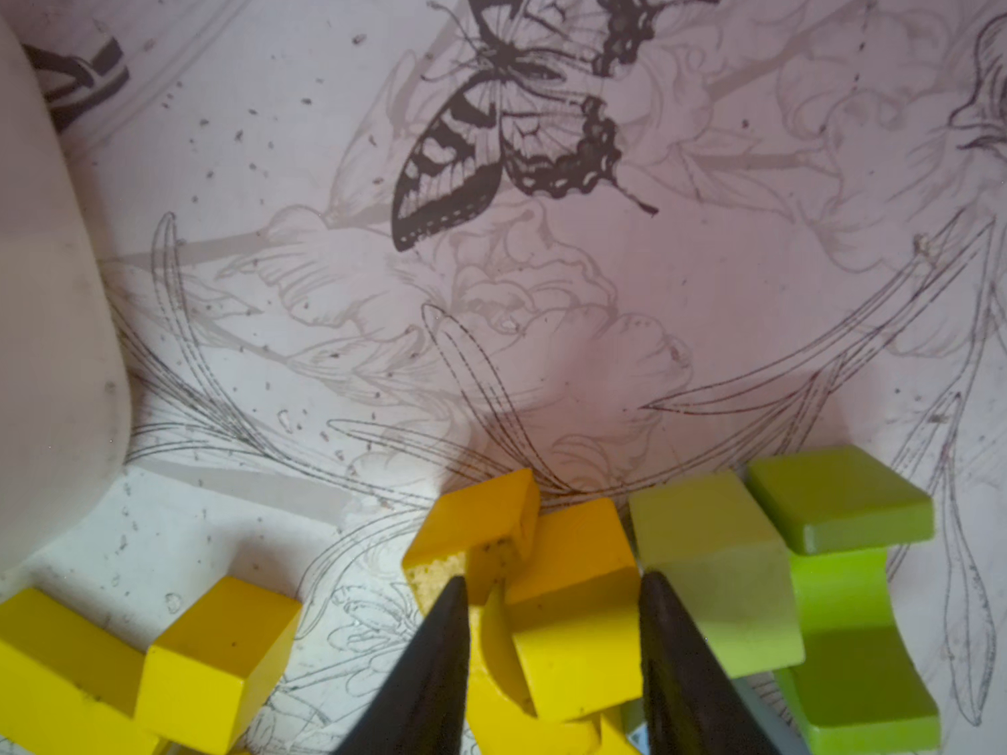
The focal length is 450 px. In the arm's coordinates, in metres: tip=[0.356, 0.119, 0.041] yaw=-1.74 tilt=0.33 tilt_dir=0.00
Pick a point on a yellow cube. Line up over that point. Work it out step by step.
Yellow cube: at (576, 619)
Going straight down, the gripper lands at: (556, 603)
Error right in the picture ≈ 0.004 m
Error up in the picture ≈ -0.001 m
Picture right, in the arm's axes = (cos(yaw), sin(yaw)) = (cos(-1.74), sin(-1.74)) = (-0.168, -0.986)
Picture up, in the arm's axes = (-sin(yaw), cos(yaw)) = (0.986, -0.168)
Move = error right × picture right + error up × picture up = 0.004 × (-0.168, -0.986) + (-0.001) × (0.986, -0.168) = (-0.002, -0.004) m
Goal = tip + move = (0.356, 0.119) + (-0.002, -0.004) = (0.354, 0.115) m
Length of the move = √((-0.002)² + (-0.004)²) = 0.004 m
Already lined up (within 0.02 m)? 0.004 < 0.02, so yes
